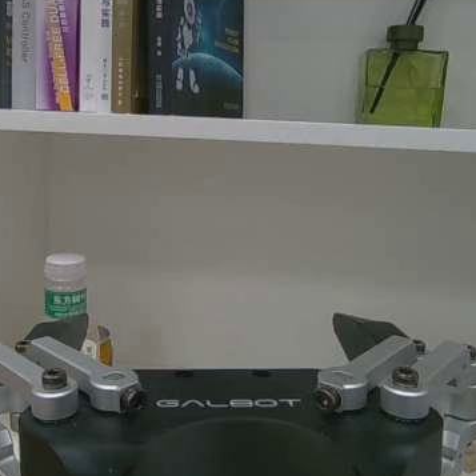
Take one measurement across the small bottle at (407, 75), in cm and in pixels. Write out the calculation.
Physical size: about 8.7 cm
Edge pixels: (365, 71), (444, 80)
Size in the image = sqrt((444 - 365)^2 + (80 - 71)^2) = 80 px
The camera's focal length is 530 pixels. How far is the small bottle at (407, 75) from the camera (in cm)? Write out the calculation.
Depth = focal length * physical size / size in the image = 530 * 8.7 / 80 = 57.6 cm
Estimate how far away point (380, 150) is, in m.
0.636
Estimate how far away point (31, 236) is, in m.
0.642
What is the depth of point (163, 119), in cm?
43.1
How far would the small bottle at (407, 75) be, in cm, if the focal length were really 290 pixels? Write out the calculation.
Depth = focal length * physical size / size in the image = 290 * 8.7 / 80 = 31.5 cm
